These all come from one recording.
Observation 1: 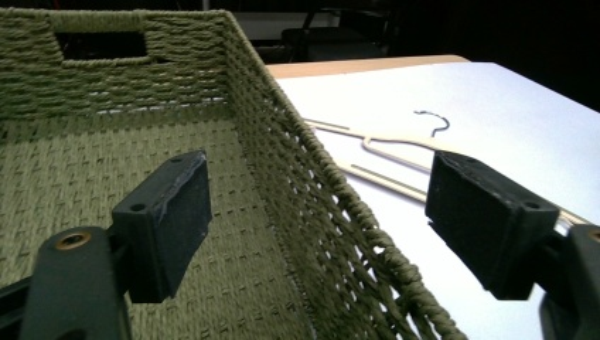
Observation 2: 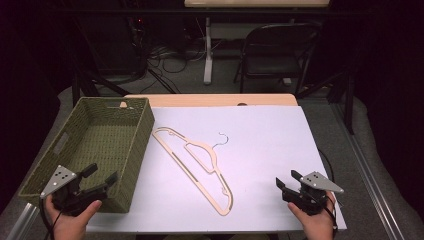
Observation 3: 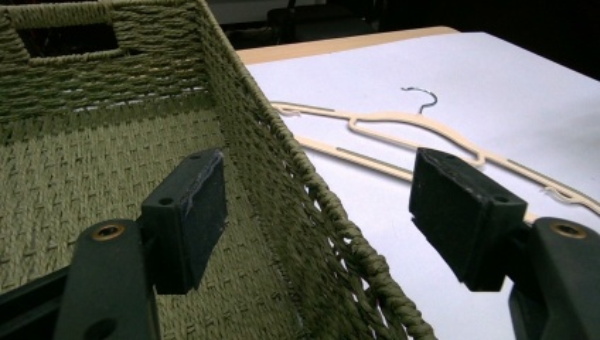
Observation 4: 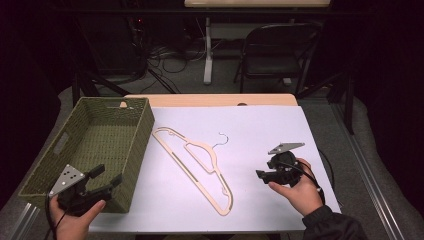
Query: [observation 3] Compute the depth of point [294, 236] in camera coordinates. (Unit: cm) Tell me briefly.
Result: It's 17.9 cm away.
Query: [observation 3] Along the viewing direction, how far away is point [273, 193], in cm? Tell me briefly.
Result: About 20.2 cm from the camera.
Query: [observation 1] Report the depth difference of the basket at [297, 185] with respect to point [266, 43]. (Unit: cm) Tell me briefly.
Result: Just about -117.3 cm.
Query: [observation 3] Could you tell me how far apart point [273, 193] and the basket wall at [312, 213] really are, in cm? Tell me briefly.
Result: It's about 5.8 cm.
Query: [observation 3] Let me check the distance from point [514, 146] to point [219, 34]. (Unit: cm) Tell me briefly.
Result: Best guess: 36.2 cm.
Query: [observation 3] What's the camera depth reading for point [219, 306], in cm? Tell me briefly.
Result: It's about 20.6 cm away.
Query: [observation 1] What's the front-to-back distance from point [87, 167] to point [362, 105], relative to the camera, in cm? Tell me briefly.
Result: I'd say 16.7 cm.
